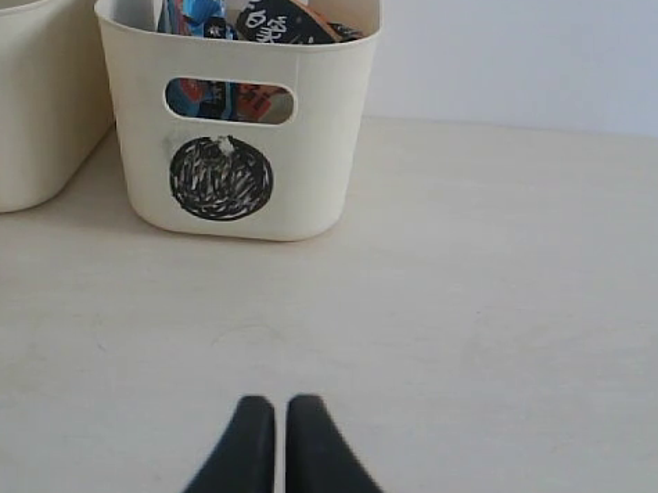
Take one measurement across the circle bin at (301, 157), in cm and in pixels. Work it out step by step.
Physical span: about 15.7 cm
Edges: (114, 99), (365, 99)
Span in the image = 365 - 114 = 251 px
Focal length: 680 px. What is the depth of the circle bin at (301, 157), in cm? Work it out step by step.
Depth = focal length * physical span / span in the image = 680 * 15.7 / 251 = 42.5 cm
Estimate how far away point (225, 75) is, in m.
0.39
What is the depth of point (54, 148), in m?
0.48
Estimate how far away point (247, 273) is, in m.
0.45
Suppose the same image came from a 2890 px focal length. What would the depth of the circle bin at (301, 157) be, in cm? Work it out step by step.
Depth = focal length * physical span / span in the image = 2890 * 15.7 / 251 = 180.8 cm
